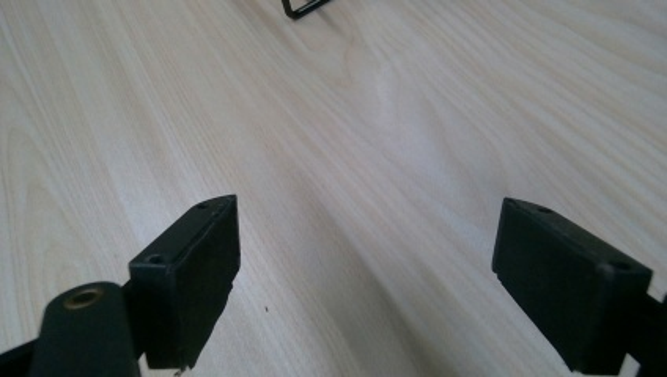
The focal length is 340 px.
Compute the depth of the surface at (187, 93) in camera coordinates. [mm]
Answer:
186 mm.
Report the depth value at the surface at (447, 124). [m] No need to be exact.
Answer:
0.16 m.
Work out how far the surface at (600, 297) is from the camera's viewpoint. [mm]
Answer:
64 mm.
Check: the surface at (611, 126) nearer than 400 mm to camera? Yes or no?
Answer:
Yes.
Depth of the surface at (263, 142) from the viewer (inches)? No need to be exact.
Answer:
7 in.
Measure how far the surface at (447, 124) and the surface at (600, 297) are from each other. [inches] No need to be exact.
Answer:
4 in.
